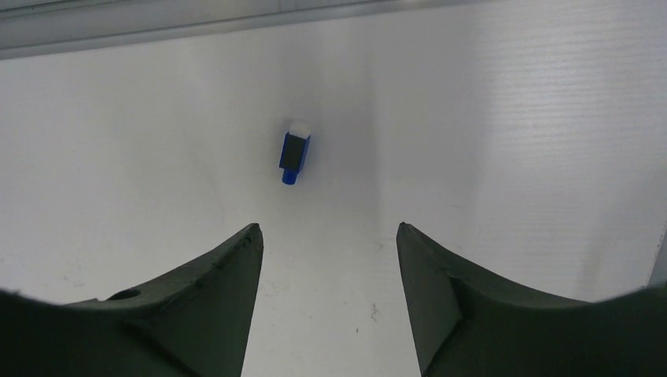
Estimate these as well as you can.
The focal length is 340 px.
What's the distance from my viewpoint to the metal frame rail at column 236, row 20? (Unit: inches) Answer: 7.7 in.
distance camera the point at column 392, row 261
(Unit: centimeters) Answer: 23.5 cm.
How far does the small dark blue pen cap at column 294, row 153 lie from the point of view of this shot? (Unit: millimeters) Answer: 204 mm.
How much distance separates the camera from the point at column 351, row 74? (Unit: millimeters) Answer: 191 mm.
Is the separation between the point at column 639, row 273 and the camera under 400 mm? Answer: Yes.
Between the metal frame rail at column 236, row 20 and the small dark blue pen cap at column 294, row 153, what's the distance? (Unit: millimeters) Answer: 84 mm.
